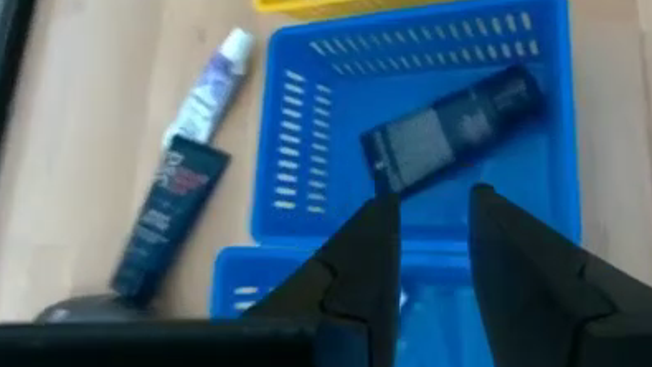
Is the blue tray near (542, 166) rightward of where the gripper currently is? Yes.
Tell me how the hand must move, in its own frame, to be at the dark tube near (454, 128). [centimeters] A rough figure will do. right by 3; down by 4; forward by 15
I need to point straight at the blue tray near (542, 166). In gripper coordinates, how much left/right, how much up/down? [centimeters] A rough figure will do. right by 7; down by 6
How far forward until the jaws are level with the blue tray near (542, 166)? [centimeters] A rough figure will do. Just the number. 14
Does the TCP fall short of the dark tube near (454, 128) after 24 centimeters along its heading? No.
